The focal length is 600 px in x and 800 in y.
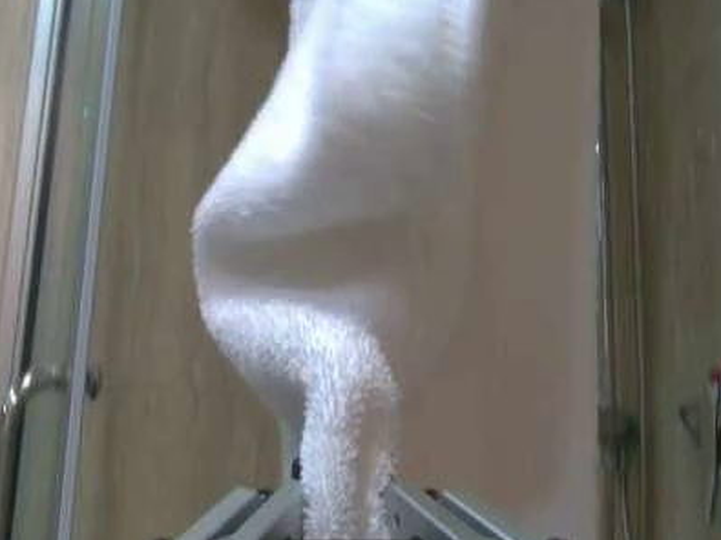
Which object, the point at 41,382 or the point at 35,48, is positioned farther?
the point at 35,48

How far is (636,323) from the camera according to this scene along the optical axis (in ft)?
2.992

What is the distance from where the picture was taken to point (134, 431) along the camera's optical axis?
2.912 feet

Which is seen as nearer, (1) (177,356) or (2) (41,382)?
(2) (41,382)

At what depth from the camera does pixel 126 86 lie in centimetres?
94.4

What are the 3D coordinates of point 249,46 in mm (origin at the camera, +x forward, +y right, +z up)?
(1078, -207, 308)

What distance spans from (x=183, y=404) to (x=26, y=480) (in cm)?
49.3

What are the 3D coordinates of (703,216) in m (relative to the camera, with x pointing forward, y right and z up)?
(0.850, 0.465, 0.055)

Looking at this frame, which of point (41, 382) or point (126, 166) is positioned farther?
point (126, 166)

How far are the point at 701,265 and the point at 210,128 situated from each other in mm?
766

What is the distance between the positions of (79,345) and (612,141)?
0.812 meters

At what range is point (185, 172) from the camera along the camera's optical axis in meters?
0.985

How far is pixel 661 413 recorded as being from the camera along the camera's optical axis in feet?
2.827

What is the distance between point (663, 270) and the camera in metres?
0.887

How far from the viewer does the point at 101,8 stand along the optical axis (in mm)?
534

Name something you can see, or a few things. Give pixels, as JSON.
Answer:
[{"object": "cloth", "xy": [393, 196]}]

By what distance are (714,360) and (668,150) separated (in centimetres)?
23.9

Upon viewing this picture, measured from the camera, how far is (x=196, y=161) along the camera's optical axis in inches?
39.29
